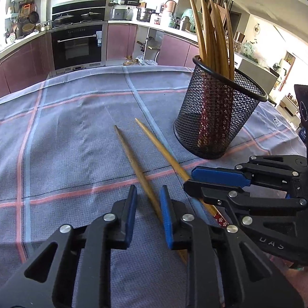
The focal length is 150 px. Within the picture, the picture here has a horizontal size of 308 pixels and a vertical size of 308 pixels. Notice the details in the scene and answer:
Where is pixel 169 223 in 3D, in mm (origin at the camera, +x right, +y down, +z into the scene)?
(9, 39, 74)

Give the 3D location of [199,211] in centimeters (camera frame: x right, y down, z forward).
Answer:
(4.3, 5.4, 12.5)

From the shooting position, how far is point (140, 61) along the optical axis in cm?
145.3

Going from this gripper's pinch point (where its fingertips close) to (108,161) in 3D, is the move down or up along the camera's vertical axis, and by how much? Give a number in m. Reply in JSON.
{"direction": "up", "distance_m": 0.027}

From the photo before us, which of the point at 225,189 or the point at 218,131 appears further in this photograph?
the point at 218,131

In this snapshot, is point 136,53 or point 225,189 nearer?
point 225,189

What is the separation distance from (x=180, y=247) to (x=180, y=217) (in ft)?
0.064

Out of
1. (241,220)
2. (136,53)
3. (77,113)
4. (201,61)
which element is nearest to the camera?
(241,220)

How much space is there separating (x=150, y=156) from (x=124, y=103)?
0.095 meters

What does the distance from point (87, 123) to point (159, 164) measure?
0.325 ft

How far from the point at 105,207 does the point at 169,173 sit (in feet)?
0.228

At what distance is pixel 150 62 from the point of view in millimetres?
1374

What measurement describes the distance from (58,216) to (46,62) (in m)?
2.282

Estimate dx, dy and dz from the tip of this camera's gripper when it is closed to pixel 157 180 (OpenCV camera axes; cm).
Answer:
(0.9, -0.9, 0.6)

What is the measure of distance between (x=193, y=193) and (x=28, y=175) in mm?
164

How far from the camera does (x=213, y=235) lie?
6.5cm

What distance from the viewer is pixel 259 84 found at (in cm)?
66.9

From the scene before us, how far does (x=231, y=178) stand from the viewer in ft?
0.390

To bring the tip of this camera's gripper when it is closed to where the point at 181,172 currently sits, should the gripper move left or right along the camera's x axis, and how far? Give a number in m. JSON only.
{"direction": "right", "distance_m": 0.034}

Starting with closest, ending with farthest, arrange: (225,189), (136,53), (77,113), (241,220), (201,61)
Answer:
(241,220)
(225,189)
(201,61)
(77,113)
(136,53)

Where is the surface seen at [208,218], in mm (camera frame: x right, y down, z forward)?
(51, 61, 121)

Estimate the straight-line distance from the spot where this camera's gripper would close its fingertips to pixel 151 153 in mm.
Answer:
43

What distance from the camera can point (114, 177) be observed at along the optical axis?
0.129 metres

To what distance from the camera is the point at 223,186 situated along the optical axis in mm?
106

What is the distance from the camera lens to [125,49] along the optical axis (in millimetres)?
1796

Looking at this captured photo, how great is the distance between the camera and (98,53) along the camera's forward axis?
1662mm

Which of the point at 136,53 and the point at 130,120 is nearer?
the point at 130,120
